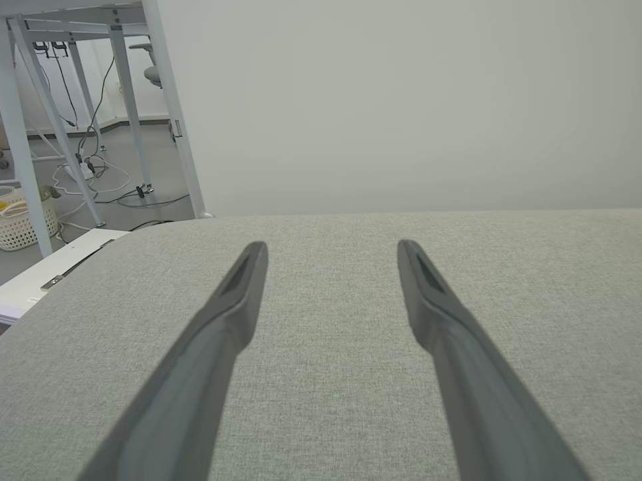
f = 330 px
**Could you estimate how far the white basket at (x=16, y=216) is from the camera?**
110.1 centimetres

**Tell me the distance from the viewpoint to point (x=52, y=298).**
36.7 centimetres

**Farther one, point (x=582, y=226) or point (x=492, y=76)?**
point (x=492, y=76)

